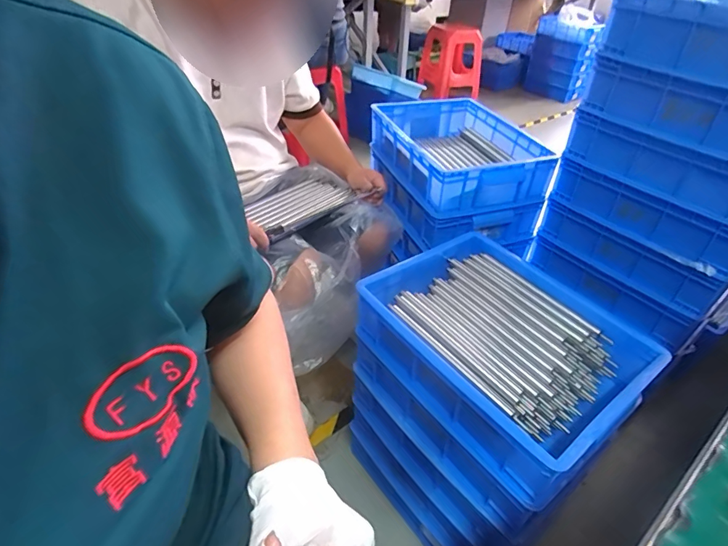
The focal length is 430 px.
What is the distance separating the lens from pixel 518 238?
1012mm

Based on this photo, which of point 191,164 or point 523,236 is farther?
point 523,236

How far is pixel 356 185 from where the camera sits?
95.0 cm

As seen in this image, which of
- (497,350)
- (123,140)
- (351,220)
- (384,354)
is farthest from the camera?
(351,220)

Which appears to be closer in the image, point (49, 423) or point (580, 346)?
point (49, 423)

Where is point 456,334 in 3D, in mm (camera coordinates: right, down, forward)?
(147, 98, 670)

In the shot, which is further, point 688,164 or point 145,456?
point 688,164

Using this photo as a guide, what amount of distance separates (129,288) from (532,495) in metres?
0.544

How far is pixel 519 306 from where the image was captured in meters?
0.720

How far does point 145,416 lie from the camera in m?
0.192

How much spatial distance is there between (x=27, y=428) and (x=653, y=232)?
0.972 meters

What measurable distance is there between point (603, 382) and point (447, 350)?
0.881ft

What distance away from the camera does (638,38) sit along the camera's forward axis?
703mm

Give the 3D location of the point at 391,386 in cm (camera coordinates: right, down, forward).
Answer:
(5.1, 20.5, 78.0)

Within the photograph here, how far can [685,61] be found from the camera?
26.45 inches

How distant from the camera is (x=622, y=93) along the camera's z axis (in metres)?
0.761

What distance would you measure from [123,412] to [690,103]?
89.5 centimetres

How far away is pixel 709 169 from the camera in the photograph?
713mm

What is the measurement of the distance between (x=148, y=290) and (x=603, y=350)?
68.0cm

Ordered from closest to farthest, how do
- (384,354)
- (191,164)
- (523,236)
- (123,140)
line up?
(123,140)
(191,164)
(384,354)
(523,236)

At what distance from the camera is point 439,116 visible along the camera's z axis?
114.9 centimetres

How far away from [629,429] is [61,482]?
1.174 m

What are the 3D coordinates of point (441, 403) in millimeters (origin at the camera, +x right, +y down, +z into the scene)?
(119, 198, 647)
